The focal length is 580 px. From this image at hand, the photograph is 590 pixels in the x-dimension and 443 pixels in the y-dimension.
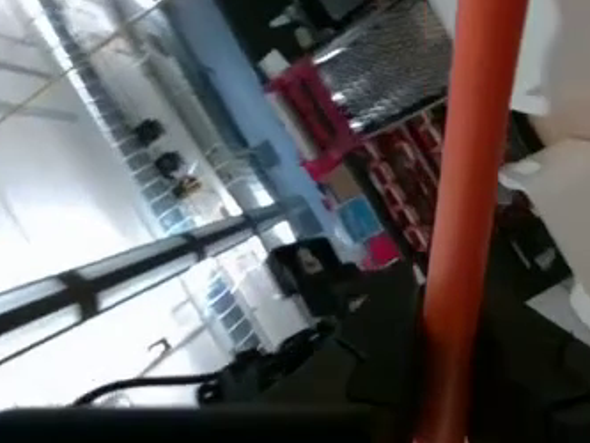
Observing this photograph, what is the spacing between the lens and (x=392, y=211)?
2378mm

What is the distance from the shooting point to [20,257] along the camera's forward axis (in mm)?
3299

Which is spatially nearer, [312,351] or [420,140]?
[312,351]

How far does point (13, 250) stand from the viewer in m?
3.291

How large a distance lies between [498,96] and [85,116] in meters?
4.839

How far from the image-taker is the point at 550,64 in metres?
0.257

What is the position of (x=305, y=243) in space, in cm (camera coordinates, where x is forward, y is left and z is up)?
(43.2, -0.9, -1.6)

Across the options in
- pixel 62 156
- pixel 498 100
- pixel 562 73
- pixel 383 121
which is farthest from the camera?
pixel 62 156

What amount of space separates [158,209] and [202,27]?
5.746ft

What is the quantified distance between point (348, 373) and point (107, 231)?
4.174 metres

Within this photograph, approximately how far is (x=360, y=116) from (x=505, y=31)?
572 millimetres

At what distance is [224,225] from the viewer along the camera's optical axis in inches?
162.13

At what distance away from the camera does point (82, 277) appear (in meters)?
2.434

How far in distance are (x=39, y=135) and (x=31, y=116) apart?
0.554 ft

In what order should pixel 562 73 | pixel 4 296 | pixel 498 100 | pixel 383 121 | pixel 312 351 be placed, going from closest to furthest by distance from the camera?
pixel 498 100 → pixel 562 73 → pixel 312 351 → pixel 383 121 → pixel 4 296

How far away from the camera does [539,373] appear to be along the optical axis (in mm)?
63

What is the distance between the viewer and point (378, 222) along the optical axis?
7.829ft

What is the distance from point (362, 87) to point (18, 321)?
175.9 centimetres

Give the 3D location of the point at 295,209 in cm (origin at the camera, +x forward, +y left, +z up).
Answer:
(519.3, -1.8, 10.6)

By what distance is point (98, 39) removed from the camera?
477.5 cm

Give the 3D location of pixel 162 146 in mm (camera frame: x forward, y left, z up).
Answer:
(4819, 1054, 615)

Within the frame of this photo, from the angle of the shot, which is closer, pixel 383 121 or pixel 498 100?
pixel 498 100
